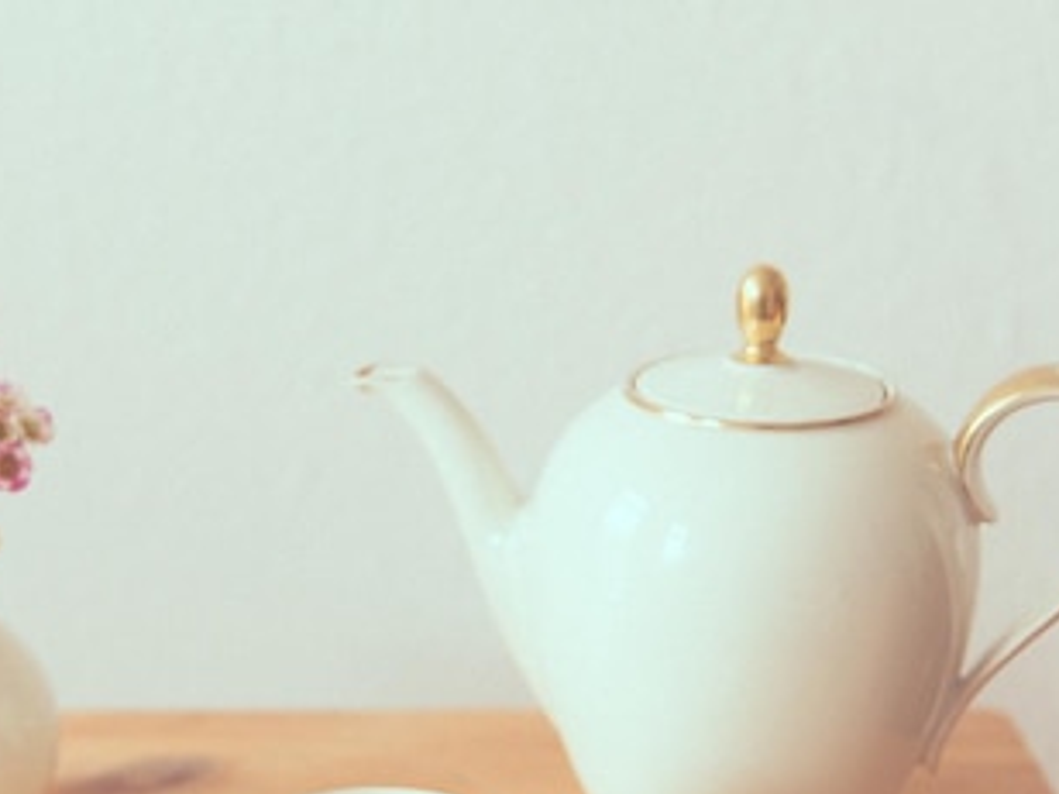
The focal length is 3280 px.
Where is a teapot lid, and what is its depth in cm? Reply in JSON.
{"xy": [758, 376], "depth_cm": 91.0}
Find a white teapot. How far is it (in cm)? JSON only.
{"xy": [758, 592], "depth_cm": 88.6}
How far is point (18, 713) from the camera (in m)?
0.974
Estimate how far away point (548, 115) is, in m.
1.125
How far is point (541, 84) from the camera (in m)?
1.121
